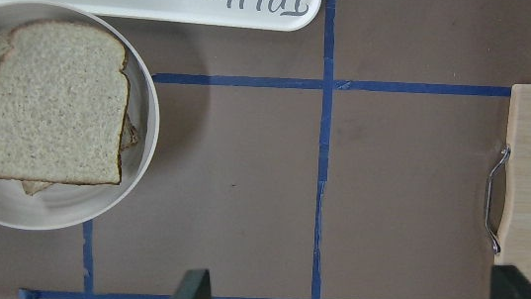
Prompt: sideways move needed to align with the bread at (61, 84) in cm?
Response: 22.9 centimeters to the left.

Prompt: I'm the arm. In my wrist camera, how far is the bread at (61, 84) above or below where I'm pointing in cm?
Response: 6.0 centimeters up.

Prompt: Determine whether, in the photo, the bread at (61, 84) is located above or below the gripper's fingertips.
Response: Above.

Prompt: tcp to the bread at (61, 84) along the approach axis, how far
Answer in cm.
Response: 24.0 centimeters.

